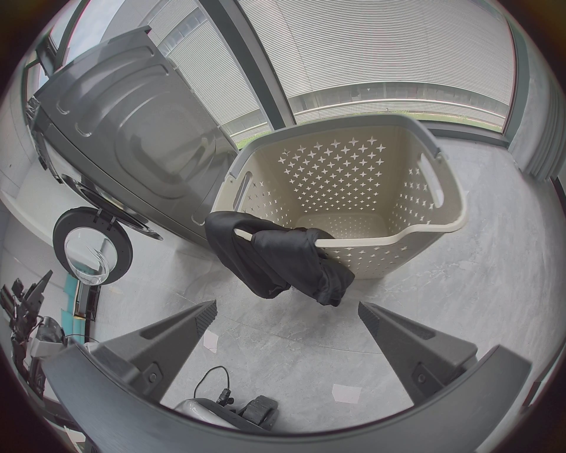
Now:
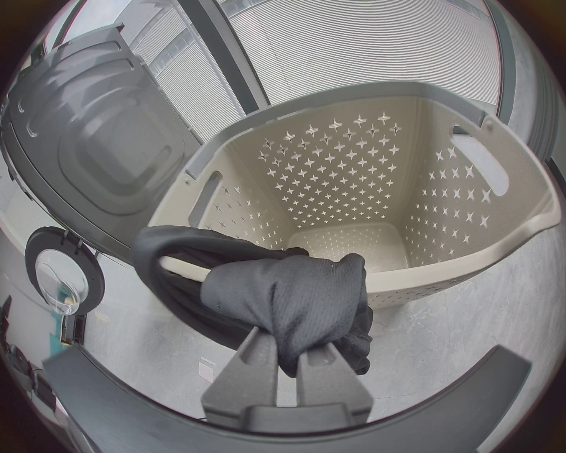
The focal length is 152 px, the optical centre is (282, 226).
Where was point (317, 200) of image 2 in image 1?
[320, 192]
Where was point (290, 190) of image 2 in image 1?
[300, 184]
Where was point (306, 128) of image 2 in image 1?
[314, 144]
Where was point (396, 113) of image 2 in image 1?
[382, 137]
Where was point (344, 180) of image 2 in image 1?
[341, 180]
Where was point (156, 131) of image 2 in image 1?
[193, 131]
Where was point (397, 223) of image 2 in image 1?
[384, 216]
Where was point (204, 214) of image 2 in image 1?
[241, 202]
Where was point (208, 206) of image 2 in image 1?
[244, 197]
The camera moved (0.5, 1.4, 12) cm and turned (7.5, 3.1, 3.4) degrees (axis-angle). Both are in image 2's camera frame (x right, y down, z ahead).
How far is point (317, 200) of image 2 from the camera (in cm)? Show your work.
Same point in image 1: (320, 192)
Lens distortion: small
With the camera's turn undone = (320, 192) rotated by (-7.5, -3.1, -3.4) degrees = (309, 211)
Parallax in y = 211 - 200 = 11 px
Pixels from centre = 211 - 226 = -15 px
Depth = (focal length * move down - pixels from centre * move ahead) / parallax = (152 * 1.4 - (-15) * 12) / 11 = (212.8 - (-180)) / 11 = 392.8 / 11 = 35.7 cm
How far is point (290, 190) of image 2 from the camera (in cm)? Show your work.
Same point in image 1: (300, 184)
Lens distortion: small
With the camera's turn undone = (300, 184) rotated by (-7.5, -3.1, -3.4) degrees = (289, 204)
Parallax in y = 204 - 190 = 14 px
Pixels from centre = 204 - 226 = -22 px
Depth = (focal length * move down - pixels from centre * move ahead) / parallax = (152 * 1.4 - (-22) * 12) / 14 = (212.8 - (-264)) / 14 = 476.8 / 14 = 34.1 cm
